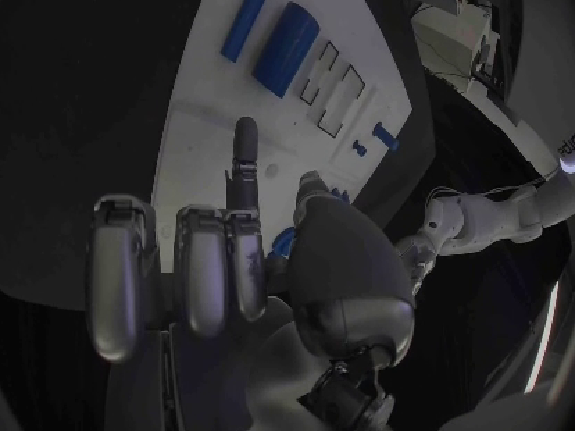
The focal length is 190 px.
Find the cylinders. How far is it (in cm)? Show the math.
Position in the image: (284, 47)
Endpoints: (265, 86), (306, 12)
Apparent span = √((306 − 265)² + (86 − 12)²) = 85 px
Real span ≈ 6.1 cm
Distance = focal length × real span ÷ apparent span = 190 × 6.1 ÷ 85 = 13.6 cm
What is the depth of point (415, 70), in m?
0.25
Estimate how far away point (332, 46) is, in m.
0.16
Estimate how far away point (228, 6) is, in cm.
12.1
